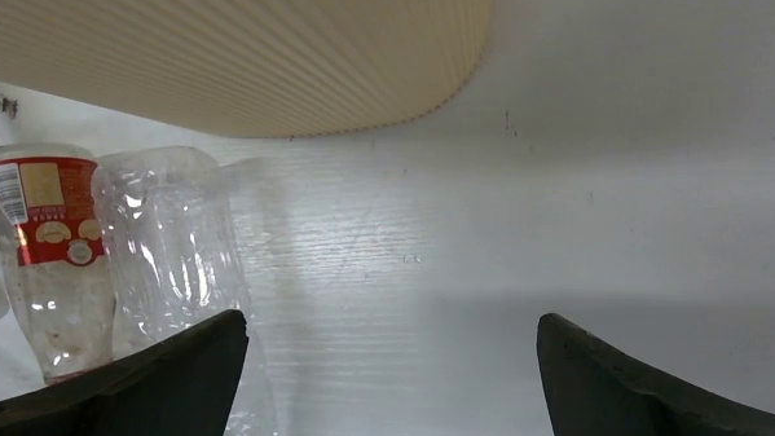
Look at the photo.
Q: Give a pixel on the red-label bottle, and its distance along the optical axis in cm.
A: x=47, y=256, 26.0 centimeters
